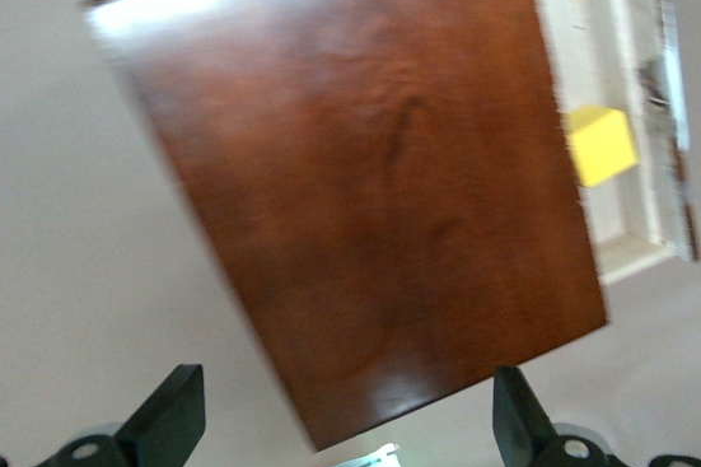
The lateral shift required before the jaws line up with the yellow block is 20 cm to the right.
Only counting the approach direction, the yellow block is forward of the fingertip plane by 26 cm.
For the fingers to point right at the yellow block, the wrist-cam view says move up.
